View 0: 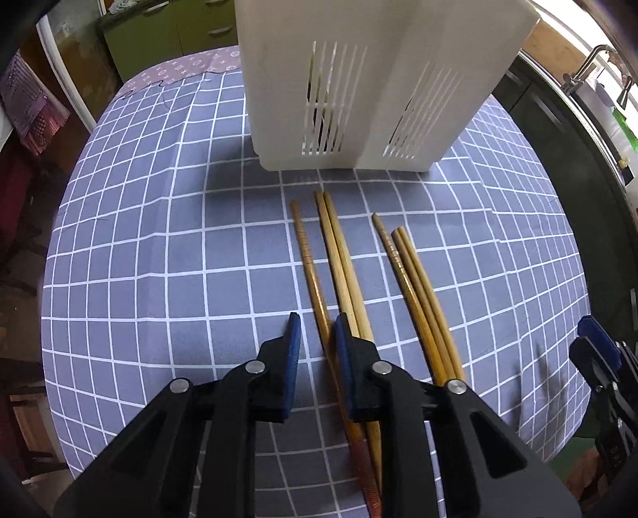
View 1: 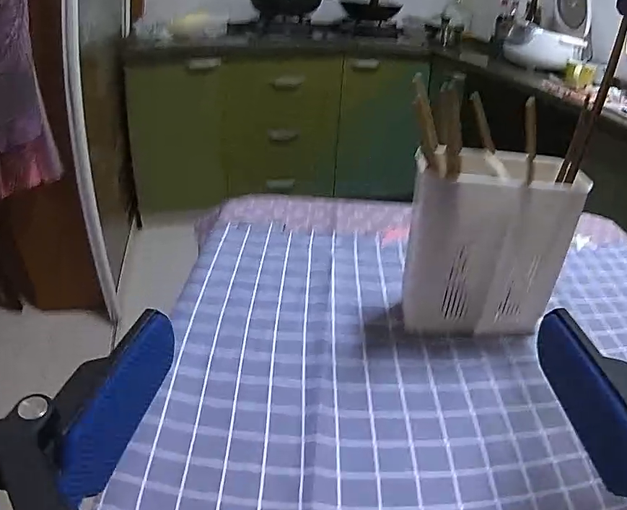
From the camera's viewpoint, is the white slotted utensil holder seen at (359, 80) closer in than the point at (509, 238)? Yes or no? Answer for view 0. Yes.
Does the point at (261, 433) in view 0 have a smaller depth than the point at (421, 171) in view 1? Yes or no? Yes.
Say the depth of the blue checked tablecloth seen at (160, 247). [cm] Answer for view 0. 13.6 centimetres.
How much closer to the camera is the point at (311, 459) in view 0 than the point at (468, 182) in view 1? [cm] 20.4 centimetres.
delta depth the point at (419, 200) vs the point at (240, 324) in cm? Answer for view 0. 3.7 centimetres.
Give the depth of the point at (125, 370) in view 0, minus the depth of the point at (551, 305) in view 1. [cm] -32.0 centimetres.
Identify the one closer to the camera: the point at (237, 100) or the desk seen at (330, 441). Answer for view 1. The desk seen at (330, 441).
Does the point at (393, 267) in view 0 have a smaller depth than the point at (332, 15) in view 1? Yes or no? Yes.
